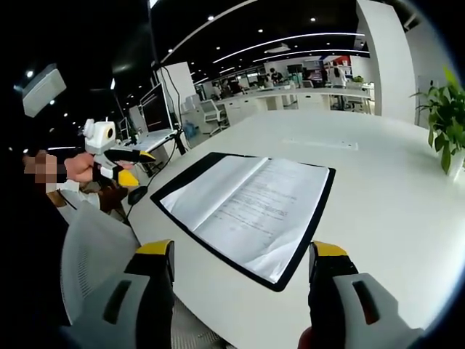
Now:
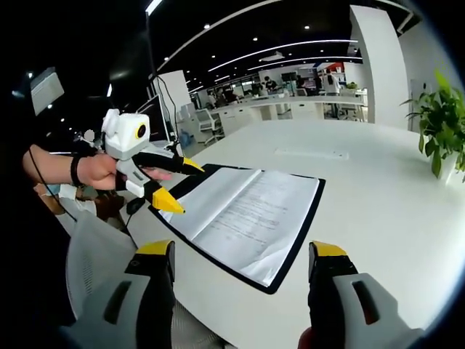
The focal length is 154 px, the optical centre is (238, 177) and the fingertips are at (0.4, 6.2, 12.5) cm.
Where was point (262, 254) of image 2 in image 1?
[269, 247]
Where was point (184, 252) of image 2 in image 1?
[185, 244]
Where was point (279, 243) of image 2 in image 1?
[288, 235]
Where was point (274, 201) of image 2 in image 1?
[282, 189]
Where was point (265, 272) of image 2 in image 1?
[272, 267]
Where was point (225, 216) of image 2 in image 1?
[230, 205]
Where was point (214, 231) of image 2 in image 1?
[218, 221]
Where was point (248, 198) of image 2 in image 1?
[255, 187]
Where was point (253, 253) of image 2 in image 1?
[260, 245]
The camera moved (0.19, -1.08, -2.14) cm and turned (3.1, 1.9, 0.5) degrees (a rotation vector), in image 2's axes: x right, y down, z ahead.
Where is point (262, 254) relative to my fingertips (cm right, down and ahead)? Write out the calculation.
Same point in image 1: (269, 247)
Lens distortion: small
Without the rotation = (269, 247) rotated by (-3.1, -1.9, -0.5) degrees = (265, 257)
Shift in x = 265 - 262 = 3 px, too small to triangulate
Estimated depth ≈ 23.2 cm
Right of the camera ≈ 4.0 cm
Down from the camera ≈ 12.9 cm
Offset = (right, down, depth) - fingertips = (4.0, 12.9, 23.2) - (0.4, 6.2, 12.5) = (3.6, 6.7, 10.7) cm
If I closed now, would that point be between the fingertips? no
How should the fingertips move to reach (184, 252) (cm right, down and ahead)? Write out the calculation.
Same point in image 1: (185, 244)
Lens distortion: too large to triangulate
Estimated depth ≈ 27.9 cm
Right of the camera ≈ -11.4 cm
Down from the camera ≈ 15.7 cm
Offset = (right, down, depth) - fingertips = (-11.4, 15.7, 27.9) - (0.4, 6.2, 12.5) = (-11.8, 9.5, 15.4) cm
If I closed now, would that point be between the fingertips? no
